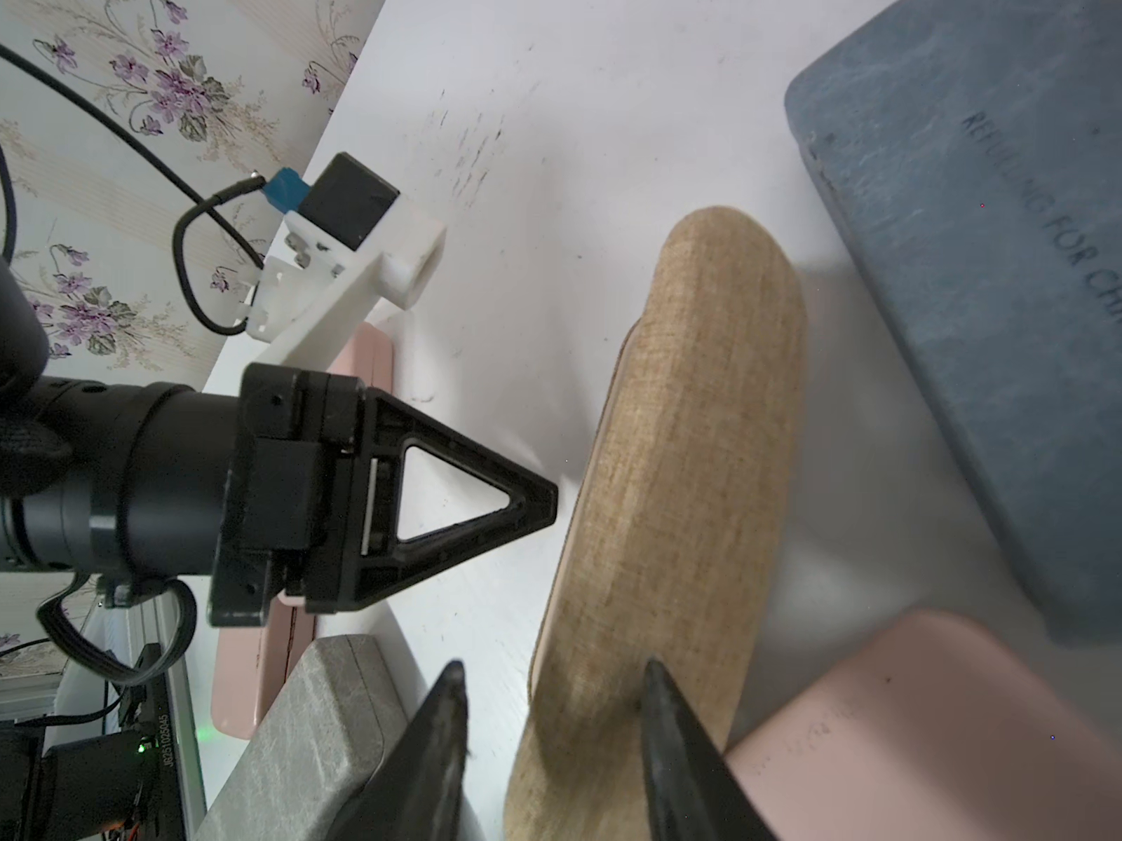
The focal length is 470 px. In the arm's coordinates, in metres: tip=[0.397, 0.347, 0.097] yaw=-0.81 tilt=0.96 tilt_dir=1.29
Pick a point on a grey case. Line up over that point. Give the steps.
Grey case: pixel (1004, 130)
Spot straight below the gripper: (541, 687)
Error right in the picture ≈ 0.101 m
Error up in the picture ≈ 0.116 m
Picture right, in the arm's axes = (cos(yaw), sin(yaw)) = (cos(-0.81), sin(-0.81)) = (0.689, -0.724)
Picture up, in the arm's axes = (-sin(yaw), cos(yaw)) = (0.724, 0.689)
Move = error right × picture right + error up × picture up = 0.101 × (0.689, -0.724) + 0.116 × (0.724, 0.689) = (0.154, 0.007) m
Goal = tip + move = (0.397, 0.347) + (0.154, 0.007) = (0.551, 0.354) m
Length of the move = √(0.154² + 0.007²) = 0.154 m
Lined up to begin with (within 0.02 m)? 0.154 ≥ 0.02, so no
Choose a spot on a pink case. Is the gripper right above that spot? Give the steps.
Pink case: pixel (256, 652)
Spot straight below the gripper: (541, 687)
Error right in the picture ≈ -0.261 m
Error up in the picture ≈ -0.018 m (measured in the arm's xy plane; from this camera angle, the point appears above the landing spot)
Picture right, in the arm's axes = (cos(yaw), sin(yaw)) = (cos(-0.81), sin(-0.81)) = (0.689, -0.724)
Picture up, in the arm's axes = (-sin(yaw), cos(yaw)) = (0.724, 0.689)
Move = error right × picture right + error up × picture up = -0.261 × (0.689, -0.724) + (-0.018) × (0.724, 0.689) = (-0.193, 0.177) m
Goal = tip + move = (0.397, 0.347) + (-0.193, 0.177) = (0.204, 0.524) m
Length of the move = √((-0.193)² + 0.177²) = 0.262 m
Lined up (within 0.02 m)? 0.262 ≥ 0.02, so no
